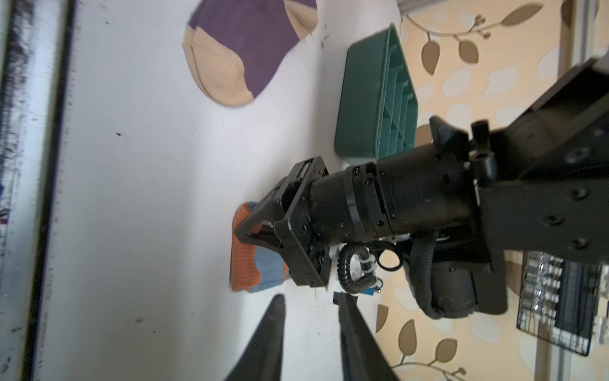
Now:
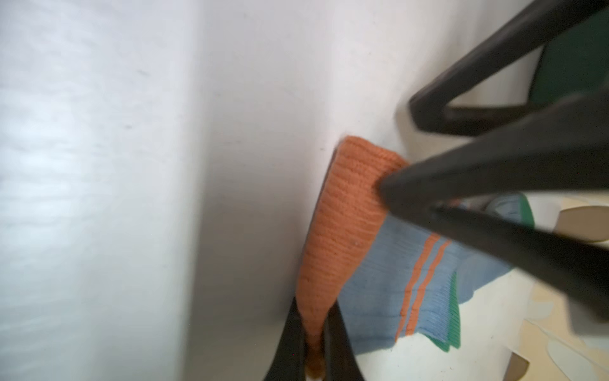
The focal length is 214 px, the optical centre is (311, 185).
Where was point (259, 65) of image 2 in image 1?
[194, 158]
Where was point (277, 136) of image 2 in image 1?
[202, 181]
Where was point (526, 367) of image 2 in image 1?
[388, 312]
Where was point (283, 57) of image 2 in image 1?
[203, 153]
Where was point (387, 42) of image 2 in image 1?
[245, 141]
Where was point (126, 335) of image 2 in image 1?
[145, 260]
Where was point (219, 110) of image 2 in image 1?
[180, 174]
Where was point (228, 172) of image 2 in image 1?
[184, 196]
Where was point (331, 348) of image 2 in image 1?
on the gripper
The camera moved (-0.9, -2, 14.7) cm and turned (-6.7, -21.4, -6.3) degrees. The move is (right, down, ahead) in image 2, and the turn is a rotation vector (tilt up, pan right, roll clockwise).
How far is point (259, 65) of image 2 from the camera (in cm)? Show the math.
Same point in image 1: (194, 158)
Lens distortion: small, but non-square pixels can throw off triangulation
Depth by eye ≈ 6.7 cm
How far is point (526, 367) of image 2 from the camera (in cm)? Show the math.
Same point in image 1: (388, 312)
Lens distortion: small, but non-square pixels can throw off triangulation
Depth by eye ≈ 47.2 cm
